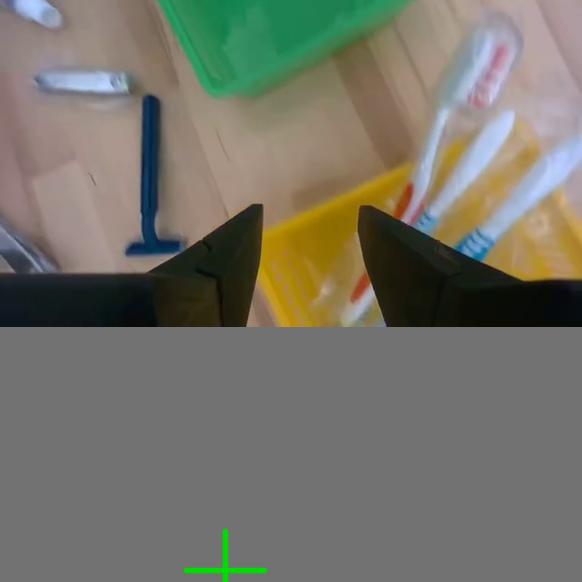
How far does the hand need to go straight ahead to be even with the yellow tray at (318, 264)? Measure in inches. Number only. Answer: 2.3
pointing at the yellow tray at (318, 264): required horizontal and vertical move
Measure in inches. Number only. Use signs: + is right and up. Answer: +0.3, -2.8
